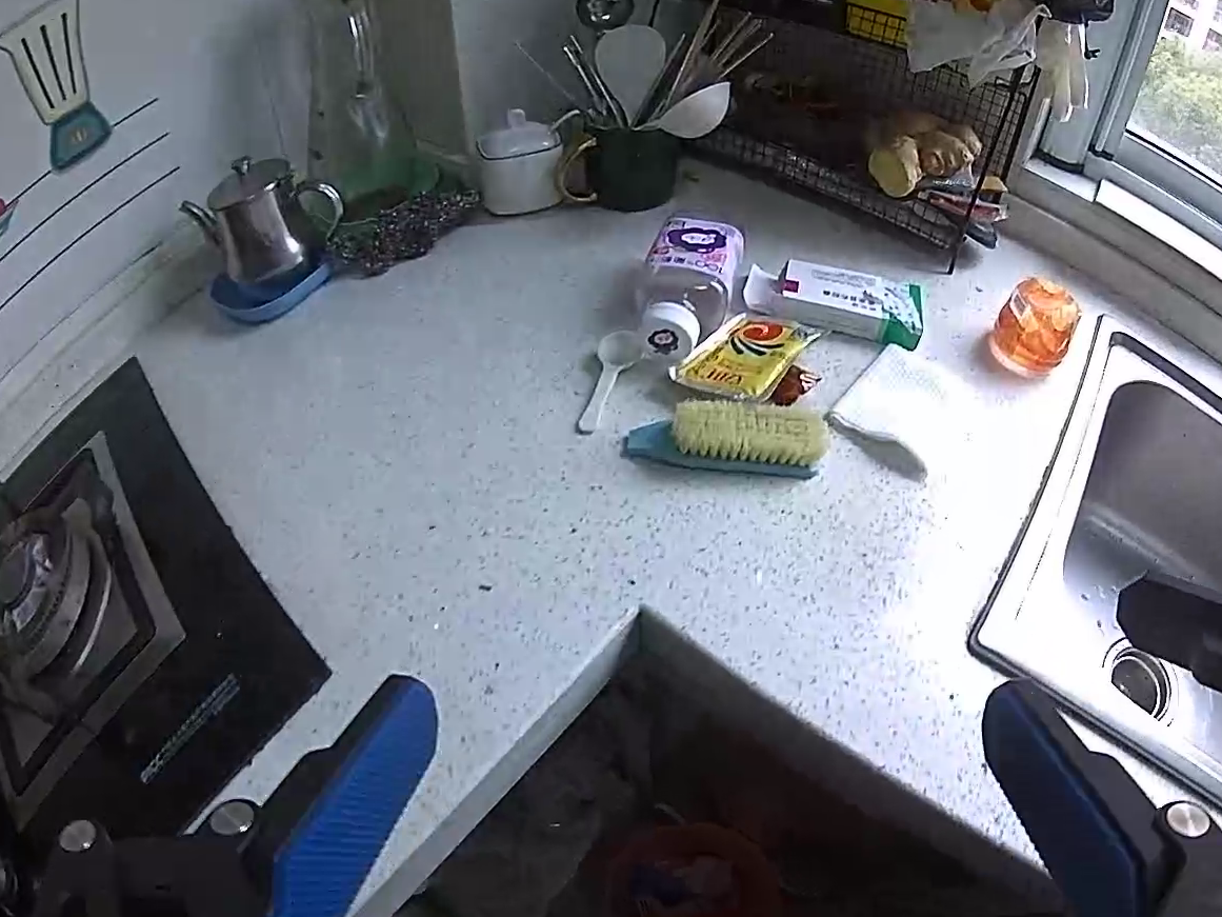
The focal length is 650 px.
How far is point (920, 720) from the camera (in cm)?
29.5
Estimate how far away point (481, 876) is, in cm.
72.5
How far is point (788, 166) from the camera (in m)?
0.567
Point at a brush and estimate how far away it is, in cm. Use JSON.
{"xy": [738, 437], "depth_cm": 36.3}
